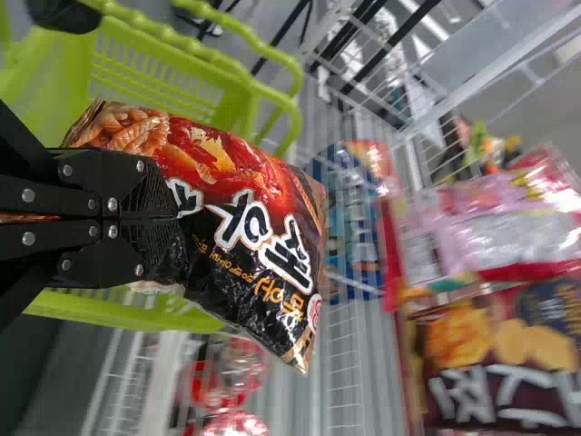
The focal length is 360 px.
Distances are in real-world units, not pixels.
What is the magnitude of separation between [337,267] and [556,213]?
270 millimetres

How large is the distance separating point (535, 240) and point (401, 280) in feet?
0.457

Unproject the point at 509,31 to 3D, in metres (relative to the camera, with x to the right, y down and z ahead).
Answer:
(1.251, -1.076, 2.060)

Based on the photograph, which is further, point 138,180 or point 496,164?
point 496,164

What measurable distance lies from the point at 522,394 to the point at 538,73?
192.9 centimetres

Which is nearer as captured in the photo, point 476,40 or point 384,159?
point 384,159

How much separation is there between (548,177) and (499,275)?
136 mm

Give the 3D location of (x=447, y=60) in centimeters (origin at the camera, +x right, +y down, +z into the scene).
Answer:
(104.7, -107.1, 243.8)

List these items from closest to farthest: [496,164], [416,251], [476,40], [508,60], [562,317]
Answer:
1. [562,317]
2. [416,251]
3. [508,60]
4. [496,164]
5. [476,40]

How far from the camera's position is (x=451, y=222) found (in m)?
0.402

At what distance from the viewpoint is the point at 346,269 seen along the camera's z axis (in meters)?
0.510

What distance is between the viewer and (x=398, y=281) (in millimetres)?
404

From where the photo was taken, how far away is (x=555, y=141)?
1723 mm

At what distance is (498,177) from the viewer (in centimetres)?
42.0

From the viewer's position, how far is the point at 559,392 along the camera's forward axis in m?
0.292

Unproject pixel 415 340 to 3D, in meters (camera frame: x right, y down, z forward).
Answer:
(0.130, 0.134, 0.384)

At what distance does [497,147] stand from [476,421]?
131.5 cm

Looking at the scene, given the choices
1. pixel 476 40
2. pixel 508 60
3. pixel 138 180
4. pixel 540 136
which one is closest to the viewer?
pixel 138 180

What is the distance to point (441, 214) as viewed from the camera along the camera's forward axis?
0.413 metres

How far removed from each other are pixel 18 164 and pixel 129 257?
0.049 meters

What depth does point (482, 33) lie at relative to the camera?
2.216m

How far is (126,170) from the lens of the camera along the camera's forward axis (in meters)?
0.136

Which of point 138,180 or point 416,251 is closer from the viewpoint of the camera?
point 138,180
